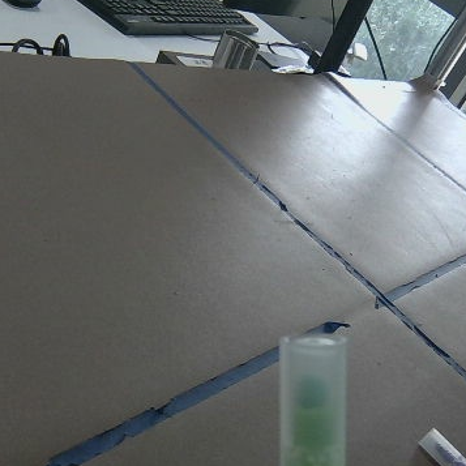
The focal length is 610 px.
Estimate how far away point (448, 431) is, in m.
0.447
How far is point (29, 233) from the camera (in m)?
0.405
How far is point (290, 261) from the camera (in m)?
0.526
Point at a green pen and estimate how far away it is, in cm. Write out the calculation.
Pixel: (312, 360)
Opposite edges: (281, 465), (343, 465)
Apparent span = 343 - 281 = 62 px
Physical span ≈ 1.5 cm
Depth = focal length · physical span / apparent span = 610 · 1.5 / 62 = 14.8 cm
